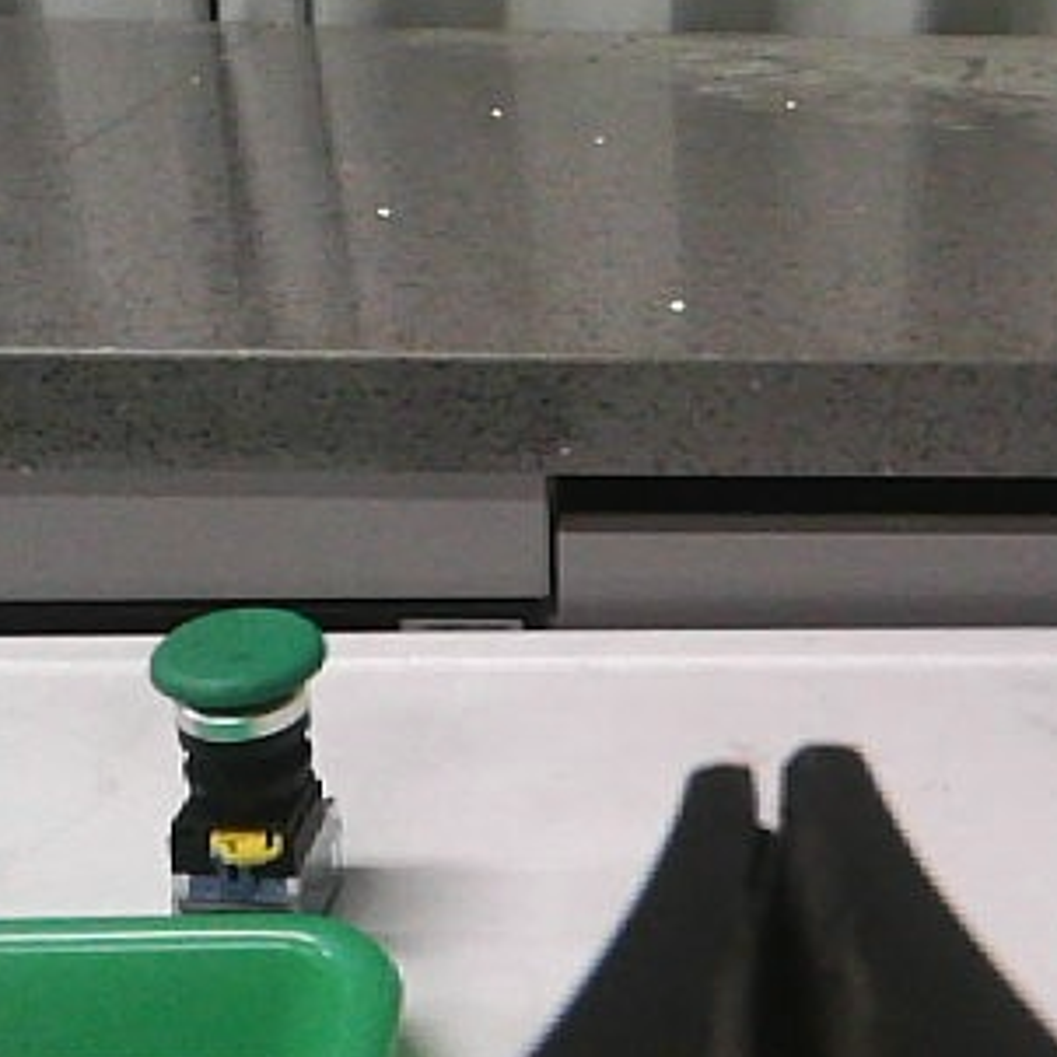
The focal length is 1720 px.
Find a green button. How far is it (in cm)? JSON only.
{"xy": [246, 656], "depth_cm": 39.3}
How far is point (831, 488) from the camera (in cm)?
56.5
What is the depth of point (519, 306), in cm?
56.8
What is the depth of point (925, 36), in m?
1.097
